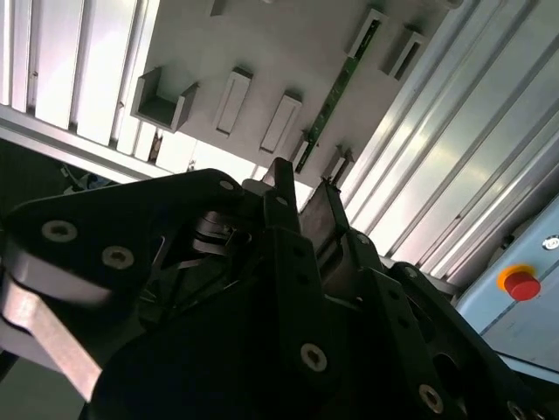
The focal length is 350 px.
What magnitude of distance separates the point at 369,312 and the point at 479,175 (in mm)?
317

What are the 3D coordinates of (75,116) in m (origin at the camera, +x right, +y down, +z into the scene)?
(-0.194, -0.087, 0.328)

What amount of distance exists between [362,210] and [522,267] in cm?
17.1

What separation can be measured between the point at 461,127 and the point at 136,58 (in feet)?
0.98

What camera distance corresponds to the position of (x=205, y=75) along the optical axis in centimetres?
29.5

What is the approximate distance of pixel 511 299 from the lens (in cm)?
37.1

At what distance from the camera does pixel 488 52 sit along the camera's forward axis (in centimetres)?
28.5

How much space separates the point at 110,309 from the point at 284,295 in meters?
0.04

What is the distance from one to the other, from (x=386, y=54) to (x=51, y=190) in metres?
1.42

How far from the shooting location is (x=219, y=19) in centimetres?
27.2

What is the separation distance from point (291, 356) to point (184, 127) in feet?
0.96

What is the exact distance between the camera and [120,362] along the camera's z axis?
5.5 cm

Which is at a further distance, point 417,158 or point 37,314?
point 417,158

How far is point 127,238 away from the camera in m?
0.07

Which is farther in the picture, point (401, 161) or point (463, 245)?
point (463, 245)

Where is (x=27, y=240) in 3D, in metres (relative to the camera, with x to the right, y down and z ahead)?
(-0.047, 0.006, 0.064)

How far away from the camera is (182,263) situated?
10.2cm

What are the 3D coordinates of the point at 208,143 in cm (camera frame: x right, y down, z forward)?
(-6.6, -6.1, 32.7)

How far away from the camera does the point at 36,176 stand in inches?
50.94

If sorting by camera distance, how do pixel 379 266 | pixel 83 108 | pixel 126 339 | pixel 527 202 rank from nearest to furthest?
pixel 126 339, pixel 379 266, pixel 83 108, pixel 527 202

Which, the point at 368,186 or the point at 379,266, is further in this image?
the point at 368,186

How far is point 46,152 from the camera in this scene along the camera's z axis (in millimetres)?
347

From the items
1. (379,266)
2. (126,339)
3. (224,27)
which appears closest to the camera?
(126,339)
